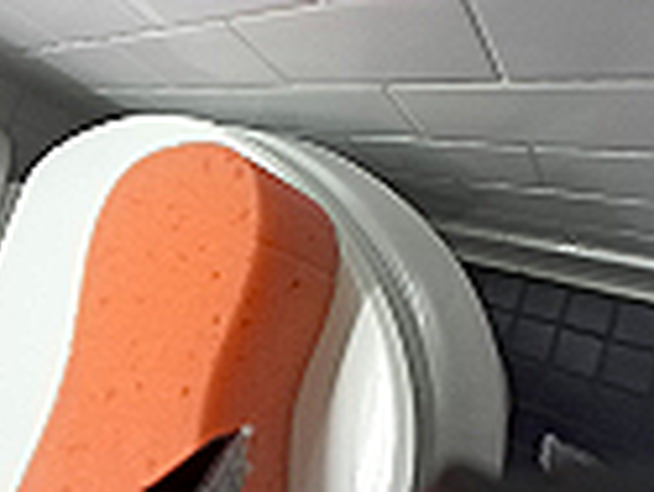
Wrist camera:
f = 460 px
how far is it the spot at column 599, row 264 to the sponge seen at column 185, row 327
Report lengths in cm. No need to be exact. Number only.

47

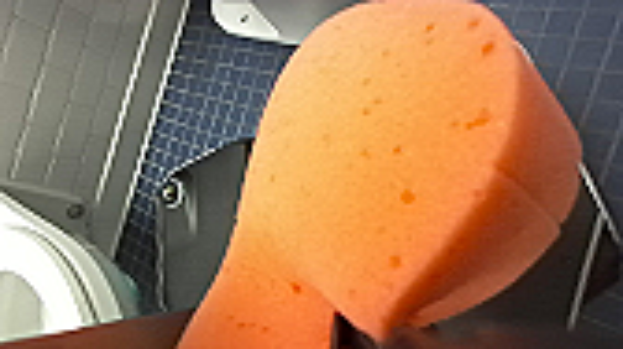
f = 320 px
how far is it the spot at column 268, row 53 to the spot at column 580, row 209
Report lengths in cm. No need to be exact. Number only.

77

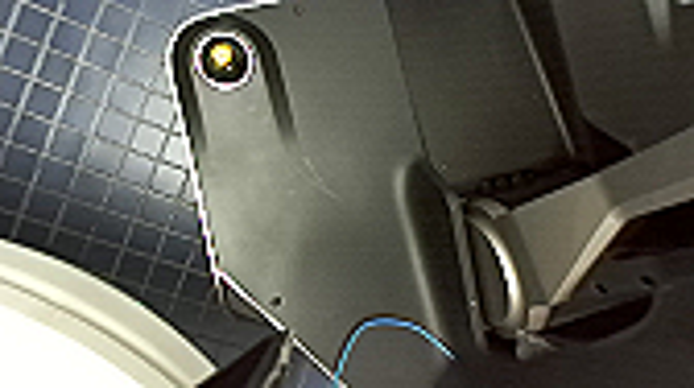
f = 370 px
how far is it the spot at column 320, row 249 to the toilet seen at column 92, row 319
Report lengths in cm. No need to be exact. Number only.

19

